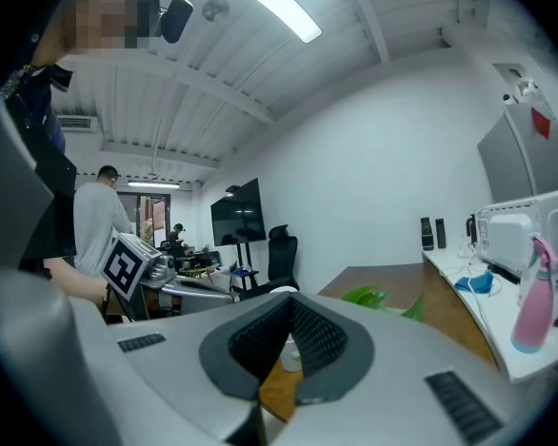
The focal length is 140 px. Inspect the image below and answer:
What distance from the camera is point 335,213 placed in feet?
4.27

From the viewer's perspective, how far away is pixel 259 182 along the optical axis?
202.8 cm

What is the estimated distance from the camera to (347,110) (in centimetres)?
115.2

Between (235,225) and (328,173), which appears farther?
(235,225)

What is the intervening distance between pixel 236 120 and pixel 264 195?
4.196 feet

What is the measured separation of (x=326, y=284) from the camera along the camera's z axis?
1.37 meters

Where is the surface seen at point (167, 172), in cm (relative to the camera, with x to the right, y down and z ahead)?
(-280.5, -124.7, 301.2)

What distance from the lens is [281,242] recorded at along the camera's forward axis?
162.4 cm

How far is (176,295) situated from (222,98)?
2041mm

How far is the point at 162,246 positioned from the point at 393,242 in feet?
11.27

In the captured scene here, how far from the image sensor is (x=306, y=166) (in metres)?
1.51

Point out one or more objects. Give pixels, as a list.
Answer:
- cap (283, 288)

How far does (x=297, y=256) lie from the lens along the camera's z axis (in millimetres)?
1607

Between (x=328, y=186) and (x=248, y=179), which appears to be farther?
(x=248, y=179)

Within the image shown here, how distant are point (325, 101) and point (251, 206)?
1.50 m

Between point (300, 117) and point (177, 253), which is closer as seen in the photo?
point (300, 117)

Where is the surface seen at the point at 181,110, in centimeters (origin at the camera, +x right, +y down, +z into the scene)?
(-137.5, -154.5, 148.6)

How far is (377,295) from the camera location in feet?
0.62
